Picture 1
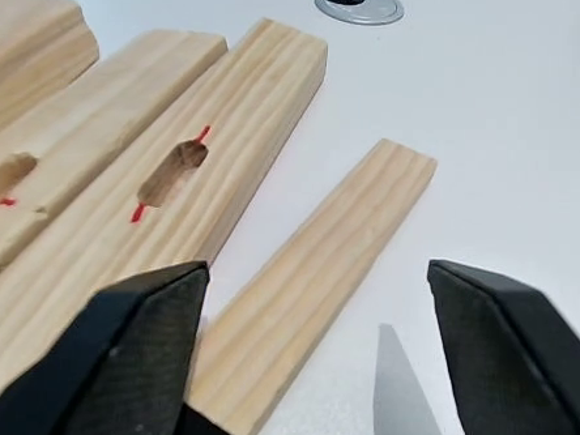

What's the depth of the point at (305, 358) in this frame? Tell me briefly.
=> Around 10.6 centimeters.
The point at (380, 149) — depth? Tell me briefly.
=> 16.6 centimeters or so.
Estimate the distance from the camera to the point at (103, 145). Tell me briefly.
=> It's roughly 13.4 centimeters from the lens.
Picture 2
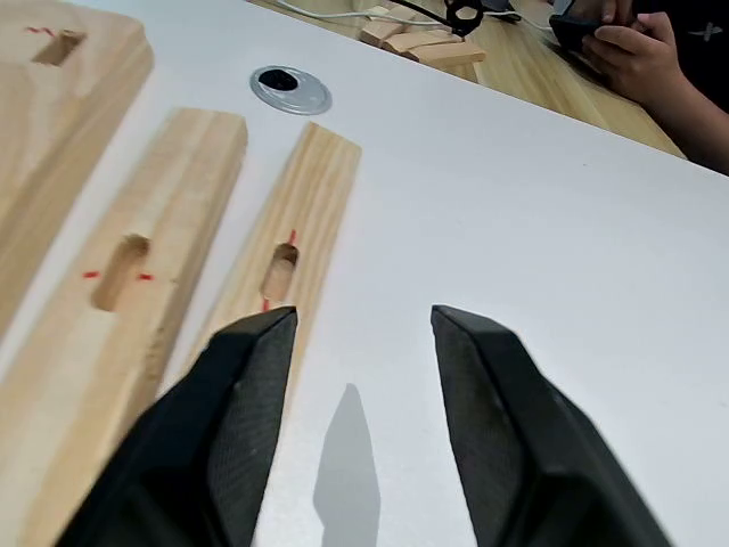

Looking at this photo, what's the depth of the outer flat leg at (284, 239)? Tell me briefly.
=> It's roughly 16.4 centimeters from the lens.
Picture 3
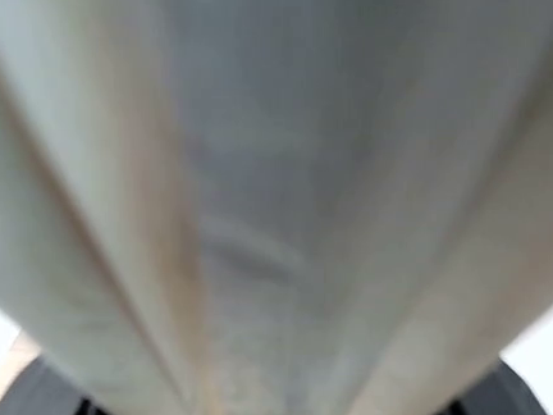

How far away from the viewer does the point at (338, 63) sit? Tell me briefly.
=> The depth is 3.5 centimeters.
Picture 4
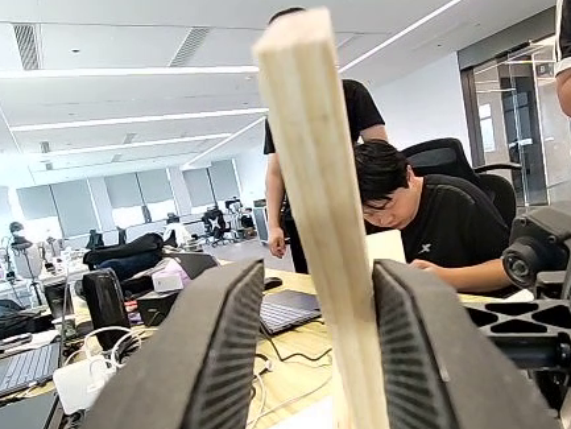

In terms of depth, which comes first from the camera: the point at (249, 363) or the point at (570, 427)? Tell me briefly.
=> The closer one is the point at (249, 363).
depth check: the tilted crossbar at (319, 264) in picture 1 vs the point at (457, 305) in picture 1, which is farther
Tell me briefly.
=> That's the tilted crossbar at (319, 264) in picture 1.
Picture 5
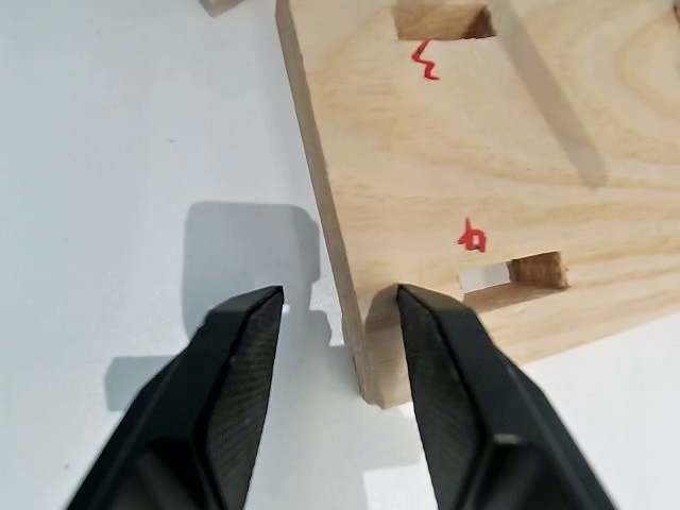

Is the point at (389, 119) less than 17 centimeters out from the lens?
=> yep
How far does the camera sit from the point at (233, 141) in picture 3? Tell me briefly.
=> The point at (233, 141) in picture 3 sits about 3.8 centimeters away.
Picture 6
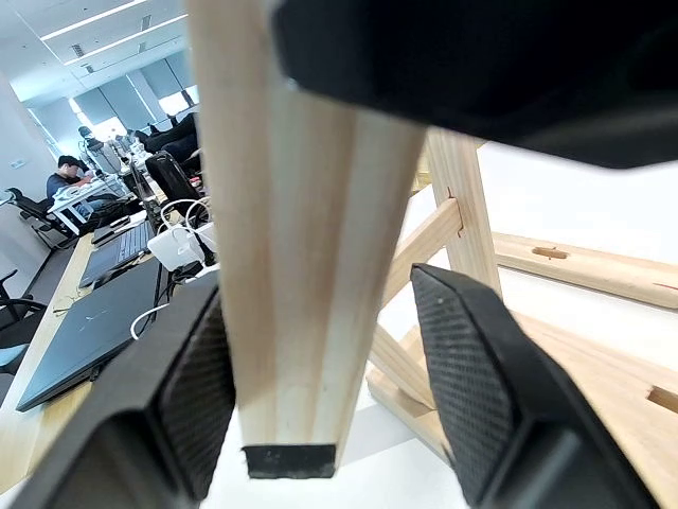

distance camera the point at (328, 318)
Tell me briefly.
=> Roughly 7.2 centimeters.
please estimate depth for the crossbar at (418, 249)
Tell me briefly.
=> Estimated at 23.5 centimeters.
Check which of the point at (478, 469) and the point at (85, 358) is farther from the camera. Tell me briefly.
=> Probably the point at (85, 358).
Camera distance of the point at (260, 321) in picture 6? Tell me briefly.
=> Around 7.1 centimeters.
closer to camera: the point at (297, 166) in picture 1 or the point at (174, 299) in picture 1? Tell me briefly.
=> I'd say the point at (174, 299) in picture 1.
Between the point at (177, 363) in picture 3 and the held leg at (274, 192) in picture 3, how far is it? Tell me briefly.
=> ~3.0 centimeters
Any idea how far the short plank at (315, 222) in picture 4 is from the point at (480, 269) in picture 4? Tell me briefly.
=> 97.4 centimeters or so.
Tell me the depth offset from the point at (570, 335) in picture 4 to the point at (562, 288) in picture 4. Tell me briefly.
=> Roughly 2.4 centimeters farther from the camera.
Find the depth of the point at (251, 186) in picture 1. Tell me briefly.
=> I'd say 14.2 centimeters.
